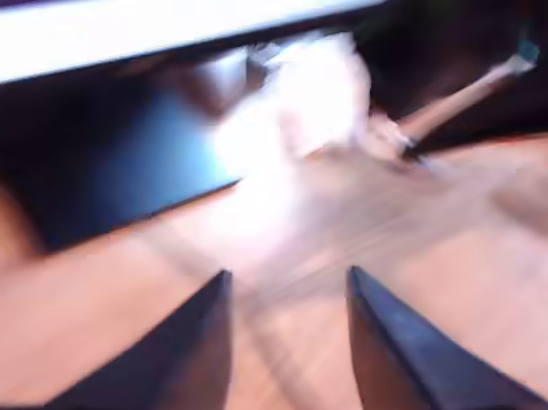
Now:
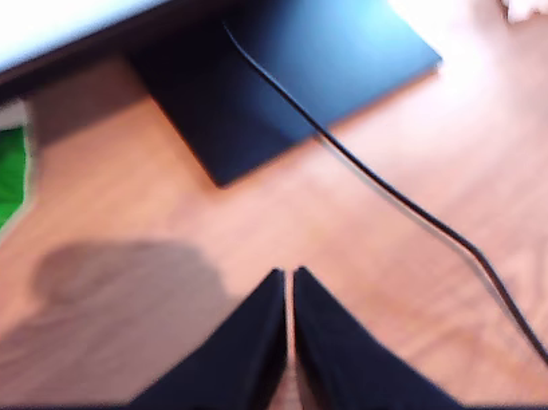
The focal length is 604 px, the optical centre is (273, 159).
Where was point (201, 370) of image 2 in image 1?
on the gripper
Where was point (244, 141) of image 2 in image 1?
[76, 217]
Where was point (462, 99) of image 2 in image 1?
[265, 201]
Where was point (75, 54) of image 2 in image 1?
out of view
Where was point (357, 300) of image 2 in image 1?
hidden
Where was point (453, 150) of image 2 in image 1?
[251, 235]
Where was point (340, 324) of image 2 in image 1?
on the gripper
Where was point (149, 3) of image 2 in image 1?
out of view
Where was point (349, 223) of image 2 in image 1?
[155, 282]
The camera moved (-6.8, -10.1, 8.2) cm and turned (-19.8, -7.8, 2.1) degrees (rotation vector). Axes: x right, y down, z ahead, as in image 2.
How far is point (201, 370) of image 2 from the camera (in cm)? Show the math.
In image 1: it moves with the camera, so can't triangulate
Depth by eye ≈ 8.8 cm
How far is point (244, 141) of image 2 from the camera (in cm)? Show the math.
In image 1: (76, 217)
Lens distortion: small
Corrected for the turn = (76, 217) rotated by (19.8, 7.8, -2.1) degrees = (159, 12)
Disparity in y = 12 − 141 = -129 px
Pixels from centre = 12 − 159 = -147 px
Depth = (focal length × move down − pixels from centre × move ahead) / disparity = (604 × (-10.1) − (-147) × 8.2) / (-129) = (-6100.4 − (-1205.4)) / (-129) = -4895 / (-129) = 37.9 cm
